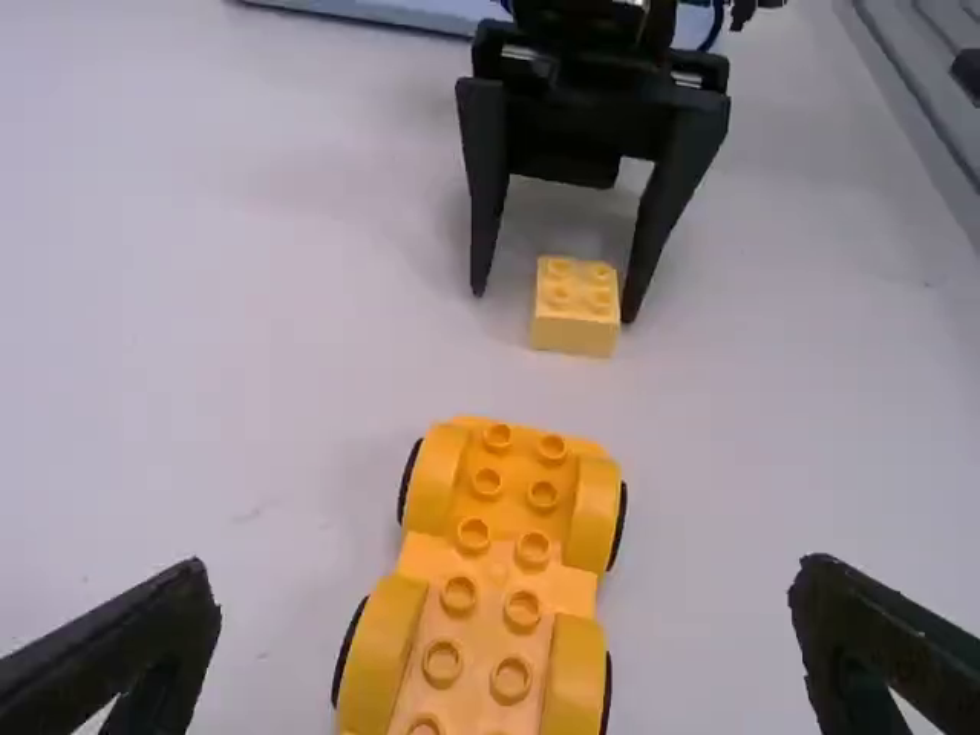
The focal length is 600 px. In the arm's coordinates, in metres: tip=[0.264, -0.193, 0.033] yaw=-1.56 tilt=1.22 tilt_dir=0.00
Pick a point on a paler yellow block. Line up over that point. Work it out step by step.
Paler yellow block: at (478, 642)
Going straight down, the gripper lands at: (499, 685)
Offset right in the picture ≈ -0.005 m
Offset up in the picture ≈ 0.009 m
Picture right, in the arm's axes = (cos(yaw), sin(yaw)) = (cos(-1.56), sin(-1.56)) = (0.011, -1.000)
Picture up, in the arm's axes = (-sin(yaw), cos(yaw)) = (1.000, 0.011)
Move = offset right × picture right + offset up × picture up = -0.005 × (0.011, -1.000) + 0.009 × (1.000, 0.011) = (0.009, 0.005) m
Goal = tip + move = (0.264, -0.193) + (0.009, 0.005) = (0.273, -0.188) m
Length of the move = √(0.009² + 0.005²) = 0.010 m
Lined up before the move (within 0.02 m)? 0.010 < 0.02, so yes
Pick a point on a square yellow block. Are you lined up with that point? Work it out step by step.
Square yellow block: at (576, 294)
Going straight down, the gripper lands at: (499, 685)
Offset right in the picture ≈ 0.028 m
Offset up in the picture ≈ 0.139 m
Picture right, in the arm's axes = (cos(yaw), sin(yaw)) = (cos(-1.56), sin(-1.56)) = (0.011, -1.000)
Picture up, in the arm's axes = (-sin(yaw), cos(yaw)) = (1.000, 0.011)
Move = offset right × picture right + offset up × picture up = 0.028 × (0.011, -1.000) + 0.139 × (1.000, 0.011) = (0.139, -0.026) m
Goal = tip + move = (0.264, -0.193) + (0.139, -0.026) = (0.403, -0.219) m
Length of the move = √(0.139² + (-0.026)²) = 0.141 m
Lined up (within 0.02 m)? 0.141 ≥ 0.02, so no
